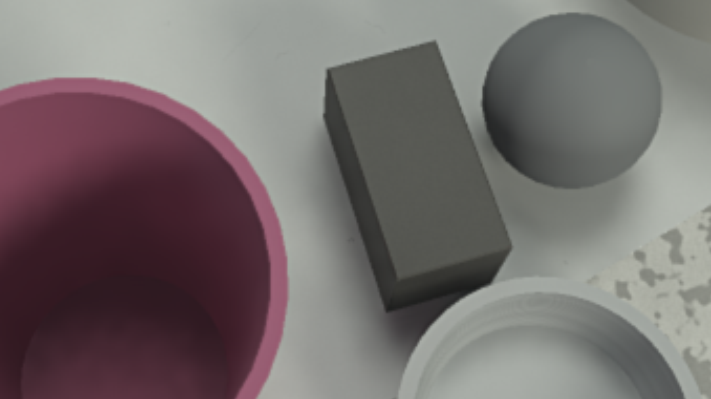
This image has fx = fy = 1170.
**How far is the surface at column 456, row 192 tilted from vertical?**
90°.

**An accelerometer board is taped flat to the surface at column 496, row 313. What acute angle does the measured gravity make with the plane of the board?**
13°.

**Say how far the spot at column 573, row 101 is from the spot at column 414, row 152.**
38 mm.

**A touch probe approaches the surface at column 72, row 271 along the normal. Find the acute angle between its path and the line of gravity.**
82°.

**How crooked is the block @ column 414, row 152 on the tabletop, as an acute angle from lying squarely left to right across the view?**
73°.

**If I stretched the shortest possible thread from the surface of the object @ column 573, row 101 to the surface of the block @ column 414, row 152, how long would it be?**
7 mm.

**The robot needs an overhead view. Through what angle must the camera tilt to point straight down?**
19°.

